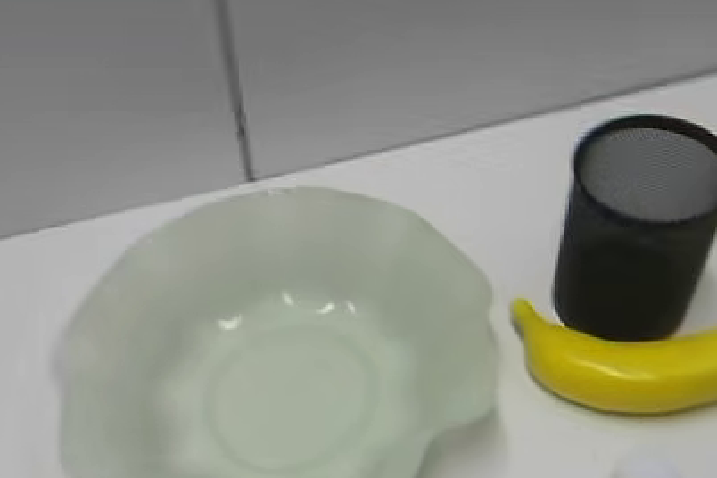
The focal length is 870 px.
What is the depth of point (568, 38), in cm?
57.3
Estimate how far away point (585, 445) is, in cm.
44.5
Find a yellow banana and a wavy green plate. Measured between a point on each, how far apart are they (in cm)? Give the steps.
Yellow banana: at (678, 357), depth ~ 43.9 cm
Wavy green plate: at (271, 364), depth ~ 47.9 cm
Difference across the image ~ 21.0 cm
Depth difference = 47.9 - 43.9 = 4.0 cm
Straight-line distance = sqrt(difference across the image**2 + depth difference**2) = sqrt(21.0**2 + 4.0**2) = 21.4 cm
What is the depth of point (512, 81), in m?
0.586
